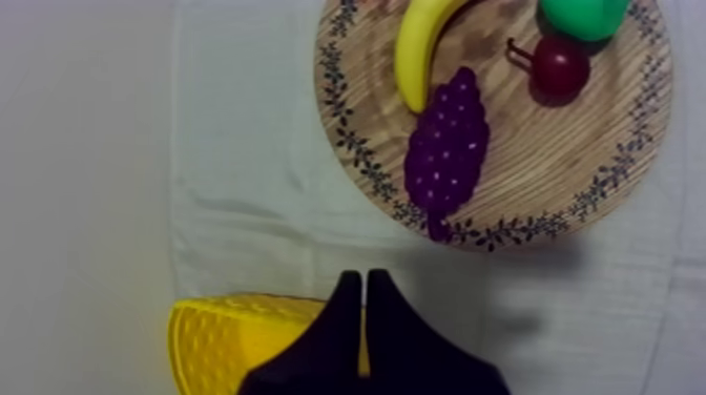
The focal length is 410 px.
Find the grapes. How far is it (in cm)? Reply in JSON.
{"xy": [447, 152], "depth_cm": 29.2}
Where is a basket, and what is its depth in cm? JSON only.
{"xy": [226, 335], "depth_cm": 46.0}
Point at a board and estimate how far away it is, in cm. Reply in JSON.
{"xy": [588, 137], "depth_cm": 29.5}
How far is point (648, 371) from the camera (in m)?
0.291
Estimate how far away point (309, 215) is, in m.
0.421
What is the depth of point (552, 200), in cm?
31.2
